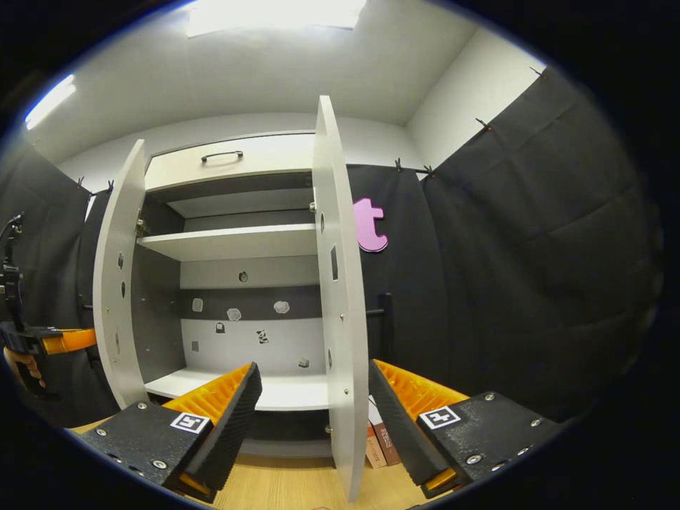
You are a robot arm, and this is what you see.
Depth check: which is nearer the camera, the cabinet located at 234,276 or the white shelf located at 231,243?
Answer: white shelf
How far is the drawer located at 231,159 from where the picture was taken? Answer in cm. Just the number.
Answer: 52.4
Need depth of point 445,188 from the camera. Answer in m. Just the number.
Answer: 1.225
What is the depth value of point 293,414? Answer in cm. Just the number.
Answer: 46.5
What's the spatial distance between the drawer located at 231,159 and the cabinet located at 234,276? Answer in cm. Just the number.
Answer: 47.3
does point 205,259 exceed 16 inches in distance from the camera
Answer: yep
